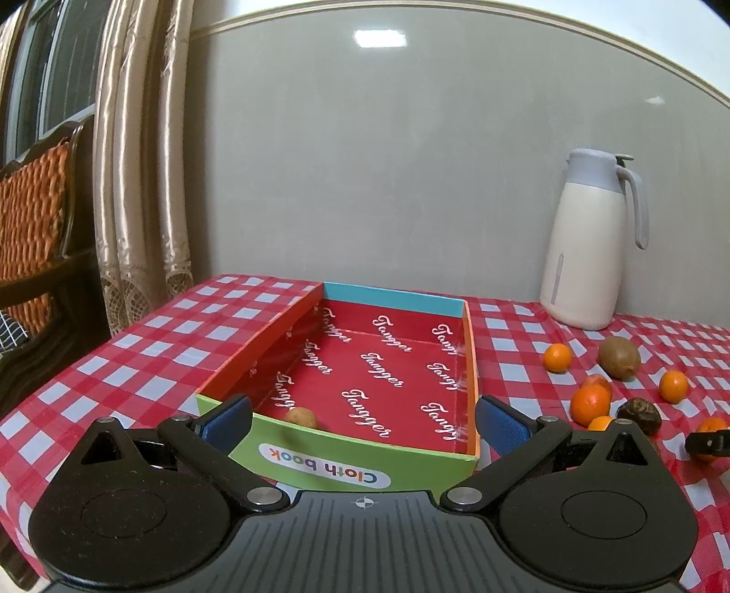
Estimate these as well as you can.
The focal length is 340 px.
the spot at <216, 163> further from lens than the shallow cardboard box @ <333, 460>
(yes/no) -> Yes.
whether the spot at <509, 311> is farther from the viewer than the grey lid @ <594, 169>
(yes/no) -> Yes.
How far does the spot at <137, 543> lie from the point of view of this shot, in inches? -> 1.5
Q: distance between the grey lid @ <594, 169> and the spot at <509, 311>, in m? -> 0.249
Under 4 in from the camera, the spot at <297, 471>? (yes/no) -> No.
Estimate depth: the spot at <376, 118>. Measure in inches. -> 19.6
